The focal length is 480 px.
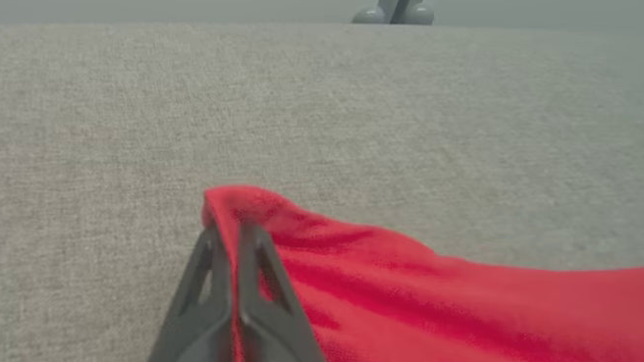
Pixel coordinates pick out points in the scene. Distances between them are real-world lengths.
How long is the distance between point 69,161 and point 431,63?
17.5 centimetres

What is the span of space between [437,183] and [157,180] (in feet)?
0.31

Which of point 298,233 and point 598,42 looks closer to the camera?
point 298,233

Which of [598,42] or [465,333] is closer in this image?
[465,333]

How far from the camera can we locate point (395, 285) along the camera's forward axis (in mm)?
125

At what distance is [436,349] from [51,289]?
0.10 metres

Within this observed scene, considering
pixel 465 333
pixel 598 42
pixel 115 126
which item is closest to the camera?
pixel 465 333

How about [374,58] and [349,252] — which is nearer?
[349,252]

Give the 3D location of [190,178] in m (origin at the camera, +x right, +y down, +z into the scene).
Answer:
(-0.041, -0.001, 0.147)

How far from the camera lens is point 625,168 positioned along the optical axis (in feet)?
0.67

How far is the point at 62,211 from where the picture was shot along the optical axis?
0.413 ft

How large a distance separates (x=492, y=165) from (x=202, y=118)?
0.11m

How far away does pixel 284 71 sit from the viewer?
21.0cm

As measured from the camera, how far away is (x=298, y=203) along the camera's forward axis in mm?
149

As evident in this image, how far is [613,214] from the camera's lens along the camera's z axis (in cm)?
17.9

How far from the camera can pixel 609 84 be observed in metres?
0.27

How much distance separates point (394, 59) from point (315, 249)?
13.8cm

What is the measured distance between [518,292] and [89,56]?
0.18 meters

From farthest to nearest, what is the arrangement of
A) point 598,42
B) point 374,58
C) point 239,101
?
point 598,42, point 374,58, point 239,101

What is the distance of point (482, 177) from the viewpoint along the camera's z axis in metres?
0.18

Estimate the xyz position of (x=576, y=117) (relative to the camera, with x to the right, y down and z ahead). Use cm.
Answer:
(11.1, -2.8, 22.9)

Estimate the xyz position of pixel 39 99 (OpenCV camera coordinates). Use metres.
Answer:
(-0.102, -0.030, 0.161)

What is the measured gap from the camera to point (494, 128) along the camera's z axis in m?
0.21
